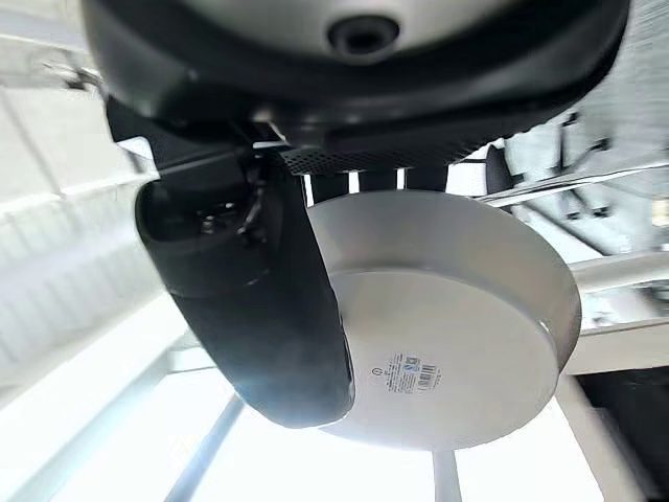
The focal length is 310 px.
Q1. Quick one: pixel (522, 346) nearer the lens than pixel (307, 314)?
A1. no

Q2. Which has more distance from the camera: pixel (416, 249) or pixel (187, 297)?
A2. pixel (416, 249)

Q3. Tell me if pixel (419, 252) is nearer to the camera than 40 mm.
A3. no

